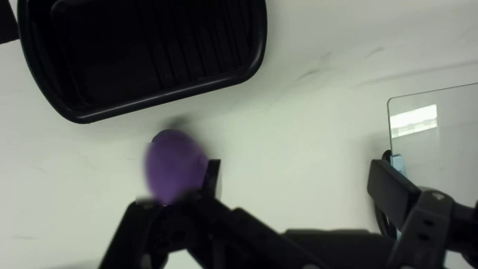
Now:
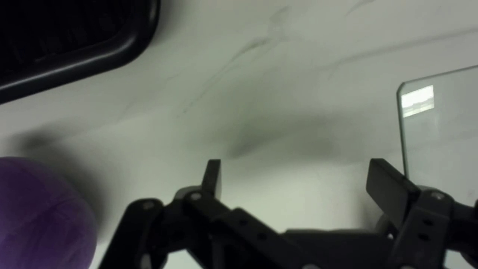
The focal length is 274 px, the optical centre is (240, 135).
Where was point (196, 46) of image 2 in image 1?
[277, 73]
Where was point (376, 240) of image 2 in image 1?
on the gripper
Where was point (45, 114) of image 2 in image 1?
[188, 108]
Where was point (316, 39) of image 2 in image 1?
[347, 70]
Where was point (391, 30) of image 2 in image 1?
[392, 66]
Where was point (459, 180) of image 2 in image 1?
[436, 158]
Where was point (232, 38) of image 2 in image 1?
[298, 69]
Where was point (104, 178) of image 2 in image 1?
[216, 147]
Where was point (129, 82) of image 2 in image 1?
[237, 92]
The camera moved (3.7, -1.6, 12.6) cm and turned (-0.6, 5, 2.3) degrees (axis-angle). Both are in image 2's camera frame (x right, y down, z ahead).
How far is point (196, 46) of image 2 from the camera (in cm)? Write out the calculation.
Same point in image 1: (277, 73)
Lens distortion: small
Corrected for the turn = (277, 73) rotated by (0.6, -5, -2.3) degrees = (250, 70)
Shift in x = 250 − 196 = 54 px
Pixels from centre = 250 − 240 = 10 px
Depth = (focal length × move right − pixels from centre × move ahead) / shift = (274 × 3.7 − 10 × 12.6) / 54 = (1013.8 − 126) / 54 = 887.8 / 54 = 16.4 cm
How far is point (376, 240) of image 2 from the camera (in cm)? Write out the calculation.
Same point in image 1: it moves with the camera, so can't triangulate
Estimated depth ≈ 9.2 cm
